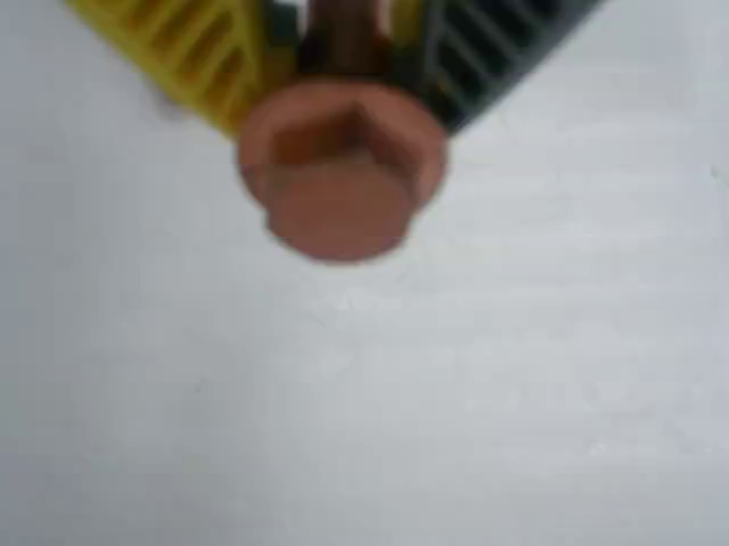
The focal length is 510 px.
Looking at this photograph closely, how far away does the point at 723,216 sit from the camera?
0.233 metres

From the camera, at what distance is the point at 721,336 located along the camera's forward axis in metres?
0.230

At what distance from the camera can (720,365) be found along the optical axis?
229 millimetres

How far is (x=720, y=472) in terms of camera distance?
0.740 ft

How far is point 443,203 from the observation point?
257 mm
